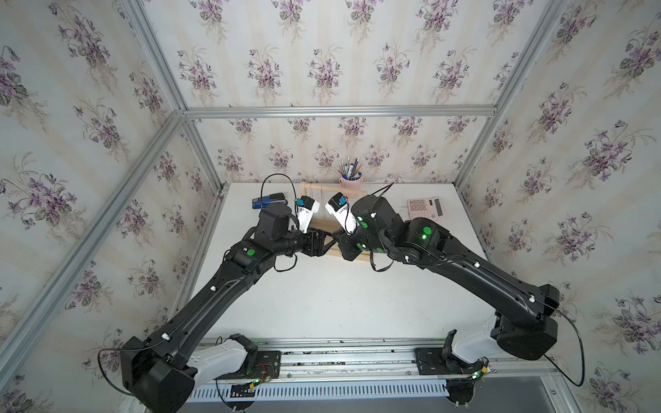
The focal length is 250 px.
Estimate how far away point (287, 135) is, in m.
1.06
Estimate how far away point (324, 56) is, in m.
0.85
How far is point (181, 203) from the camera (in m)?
0.97
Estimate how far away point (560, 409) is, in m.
0.69
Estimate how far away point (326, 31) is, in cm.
79.8
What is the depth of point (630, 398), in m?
0.58
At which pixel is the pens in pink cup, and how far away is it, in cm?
(350, 171), 113.7 cm
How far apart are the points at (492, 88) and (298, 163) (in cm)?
82.4
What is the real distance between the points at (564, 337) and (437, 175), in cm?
76.1
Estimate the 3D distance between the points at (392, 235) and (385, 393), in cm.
53.5
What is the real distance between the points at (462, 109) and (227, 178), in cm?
107.4
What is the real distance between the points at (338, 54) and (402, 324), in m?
0.92
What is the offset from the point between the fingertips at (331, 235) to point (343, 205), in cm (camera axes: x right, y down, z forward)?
2.7, -7.9, -10.9
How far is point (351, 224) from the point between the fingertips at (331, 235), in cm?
14.2
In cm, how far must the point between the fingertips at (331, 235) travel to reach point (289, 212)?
14.9
